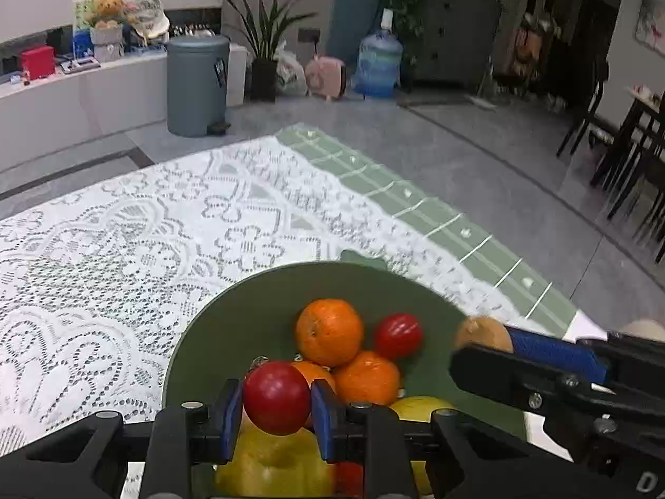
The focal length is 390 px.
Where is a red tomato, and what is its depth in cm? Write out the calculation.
Pixel: (277, 394)
Edges: (276, 362), (276, 435)
Span in pixels = 435 - 362 = 73 px
Physical span ≈ 2.8 cm
Distance from the camera = focal length · physical span / span in pixels = 390 · 2.8 / 73 = 15.0 cm
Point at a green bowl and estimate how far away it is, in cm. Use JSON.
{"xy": [251, 321], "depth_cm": 24.1}
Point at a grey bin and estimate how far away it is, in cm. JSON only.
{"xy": [198, 62], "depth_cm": 126.1}
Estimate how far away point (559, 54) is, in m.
3.228
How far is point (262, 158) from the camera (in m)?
0.514
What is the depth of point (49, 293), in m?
0.311
